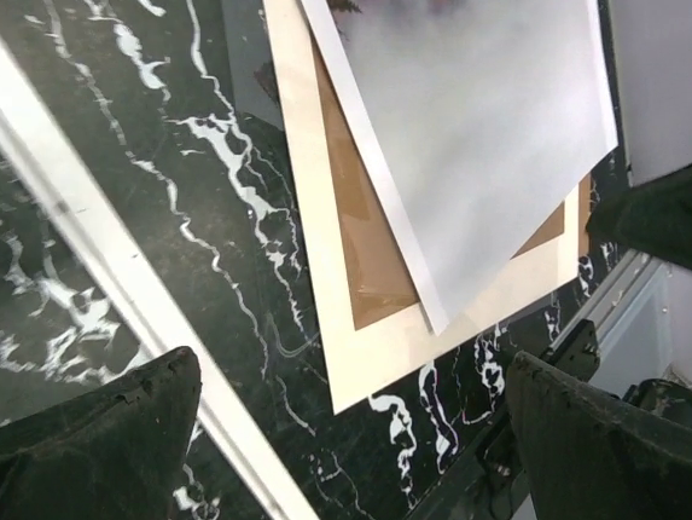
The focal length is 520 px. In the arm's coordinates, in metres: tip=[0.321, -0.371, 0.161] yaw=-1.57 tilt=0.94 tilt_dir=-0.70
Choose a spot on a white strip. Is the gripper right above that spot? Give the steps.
White strip: pixel (18, 130)
Where the gripper would land: (163, 285)
Error right in the picture: about -0.053 m
Error up in the picture: about 0.069 m
Picture right, in the arm's axes = (cos(yaw), sin(yaw)) = (cos(-1.57), sin(-1.57)) = (0.001, -1.000)
Picture up, in the arm's axes = (-sin(yaw), cos(yaw)) = (1.000, 0.001)
Move = error right * picture right + error up * picture up = -0.053 * (0.001, -1.000) + 0.069 * (1.000, 0.001) = (0.069, 0.053) m
Goal = tip + move = (0.321, -0.371) + (0.069, 0.053) = (0.390, -0.318) m
Length of the move = sqrt(0.069^2 + 0.053^2) = 0.087 m
Lined up (within 0.02 m)? 0.087 >= 0.02, so no
